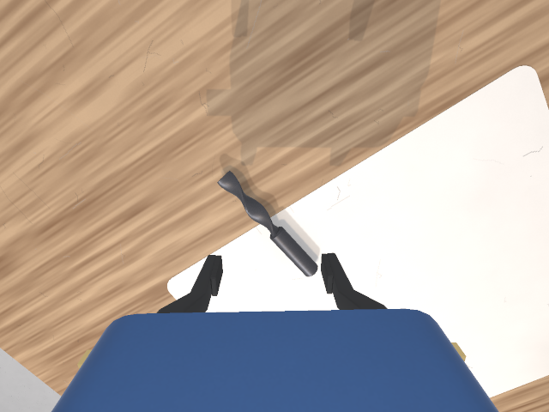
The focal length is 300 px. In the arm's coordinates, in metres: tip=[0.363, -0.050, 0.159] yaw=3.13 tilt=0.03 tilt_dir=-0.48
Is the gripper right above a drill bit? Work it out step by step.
Drill bit: at (276, 232)
Going straight down, the gripper lands at: (273, 209)
Error right in the picture ≈ 0.001 m
Error up in the picture ≈ -0.013 m
Picture right, in the arm's axes = (cos(yaw), sin(yaw)) = (cos(3.13), sin(3.13)) = (-1.000, 0.012)
Picture up, in the arm's axes = (-sin(yaw), cos(yaw)) = (-0.012, -1.000)
Move = error right * picture right + error up * picture up = 0.001 * (-1.000, 0.012) + (-0.013) * (-0.012, -1.000) = (-0.001, 0.013) m
Target = tip + move = (0.363, -0.050) + (-0.001, 0.013) = (0.362, -0.037) m
Length of the move = sqrt((-0.001)^2 + 0.013^2) = 0.013 m
Lined up (within 0.02 m)? 0.013 < 0.02, so yes
